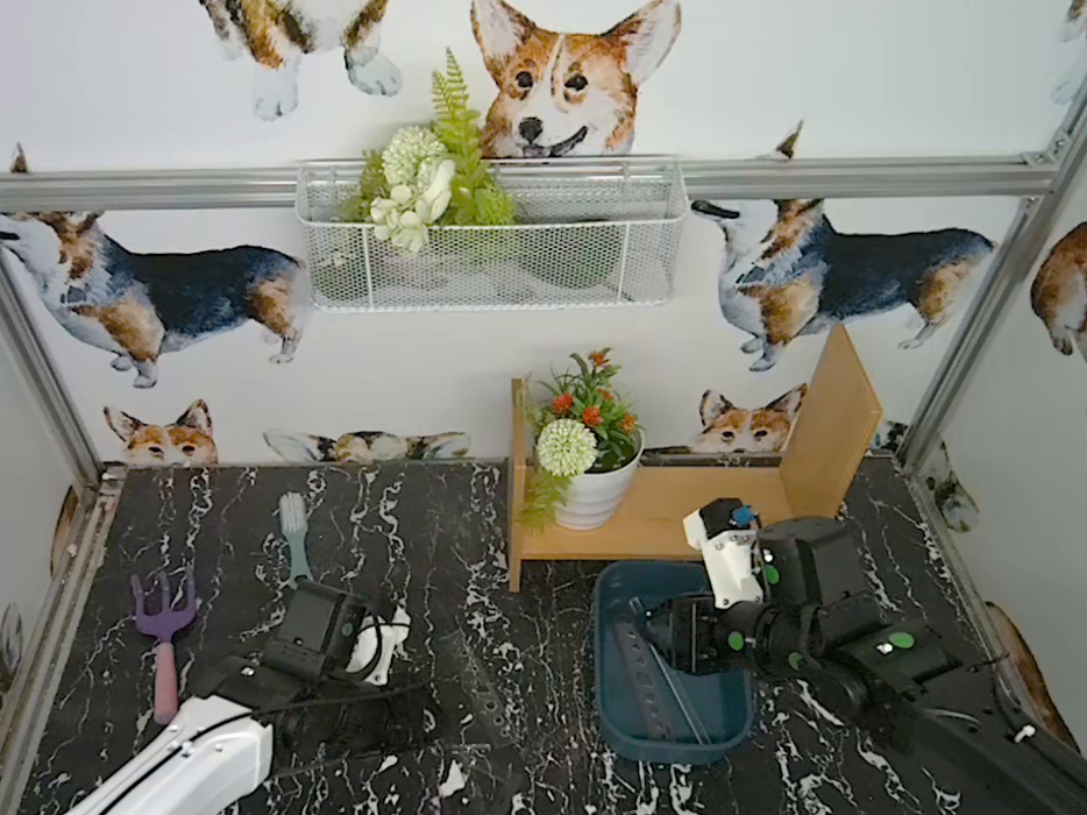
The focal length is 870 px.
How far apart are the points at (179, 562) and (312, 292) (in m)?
0.415
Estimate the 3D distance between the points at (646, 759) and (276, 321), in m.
0.692
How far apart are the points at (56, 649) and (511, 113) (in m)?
0.820
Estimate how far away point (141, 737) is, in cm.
97.6
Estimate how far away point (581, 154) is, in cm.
94.3
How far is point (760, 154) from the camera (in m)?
0.955
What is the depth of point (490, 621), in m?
1.071
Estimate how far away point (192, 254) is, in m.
1.013
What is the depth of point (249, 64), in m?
0.864
